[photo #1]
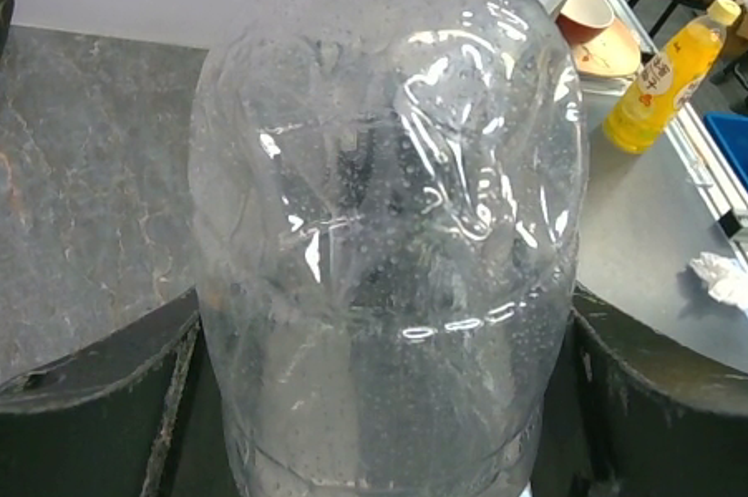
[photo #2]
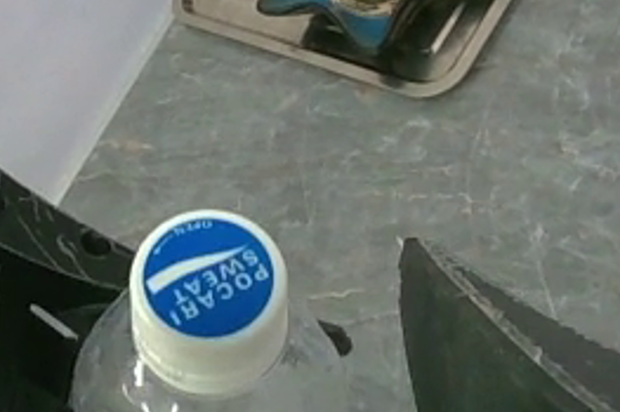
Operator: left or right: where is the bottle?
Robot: left
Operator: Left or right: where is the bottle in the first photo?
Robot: right
